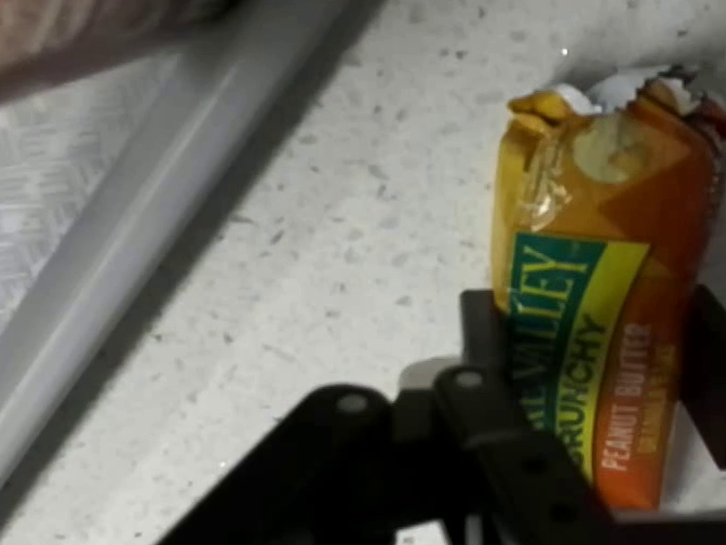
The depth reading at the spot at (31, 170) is 18 centimetres.
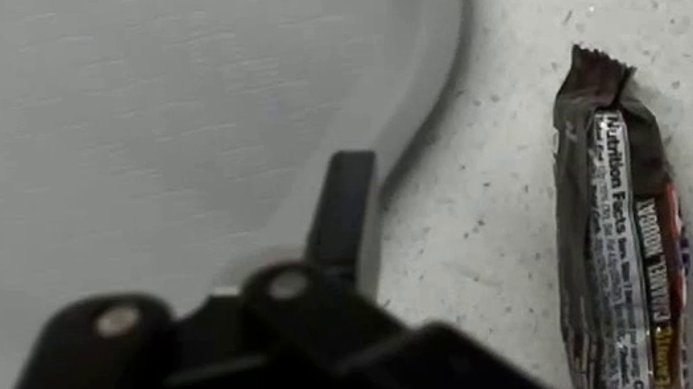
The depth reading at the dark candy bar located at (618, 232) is 25 centimetres.
